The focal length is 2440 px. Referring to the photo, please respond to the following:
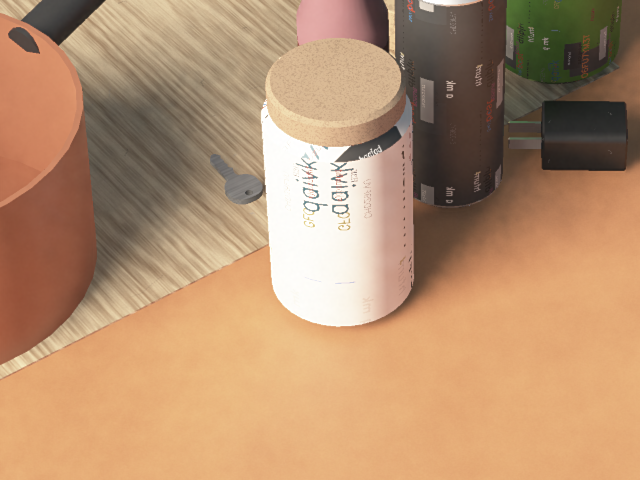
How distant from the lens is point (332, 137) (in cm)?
107.0

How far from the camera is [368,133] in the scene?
3.521 feet

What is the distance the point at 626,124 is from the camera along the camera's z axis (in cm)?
121.8

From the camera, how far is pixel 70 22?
1186mm

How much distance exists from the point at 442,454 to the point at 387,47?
0.705 ft

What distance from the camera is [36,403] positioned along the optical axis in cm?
112.4

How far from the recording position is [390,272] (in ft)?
3.722

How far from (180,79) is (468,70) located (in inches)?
8.05

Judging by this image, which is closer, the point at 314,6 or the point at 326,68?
the point at 326,68

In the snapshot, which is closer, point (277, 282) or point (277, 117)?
point (277, 117)

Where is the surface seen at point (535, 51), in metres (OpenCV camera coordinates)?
(0.111, -0.097, 1.260)

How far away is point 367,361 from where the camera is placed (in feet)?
3.731

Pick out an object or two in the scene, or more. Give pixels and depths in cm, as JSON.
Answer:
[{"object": "plug", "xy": [577, 135], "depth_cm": 121.4}, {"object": "jar", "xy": [339, 181], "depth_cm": 108.4}]

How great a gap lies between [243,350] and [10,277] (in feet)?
0.380

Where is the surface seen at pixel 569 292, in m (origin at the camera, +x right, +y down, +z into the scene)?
(0.119, 0.025, 1.166)

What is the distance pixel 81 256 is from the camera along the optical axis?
1.157 metres
